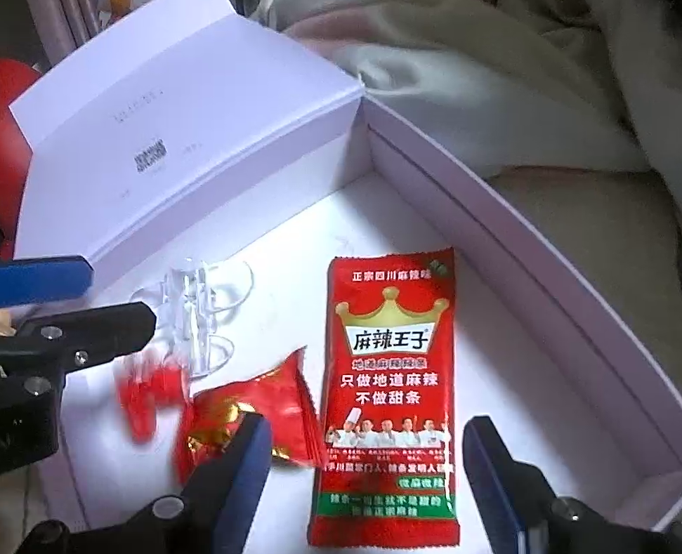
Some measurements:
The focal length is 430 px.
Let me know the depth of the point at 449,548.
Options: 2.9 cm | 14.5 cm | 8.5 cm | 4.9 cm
14.5 cm
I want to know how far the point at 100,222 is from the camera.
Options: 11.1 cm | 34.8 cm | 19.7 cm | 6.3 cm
19.7 cm
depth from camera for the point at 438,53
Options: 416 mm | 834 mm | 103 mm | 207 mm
207 mm
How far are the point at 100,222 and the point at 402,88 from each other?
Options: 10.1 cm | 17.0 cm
17.0 cm
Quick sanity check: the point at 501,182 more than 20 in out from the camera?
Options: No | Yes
No
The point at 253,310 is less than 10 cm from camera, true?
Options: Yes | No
No
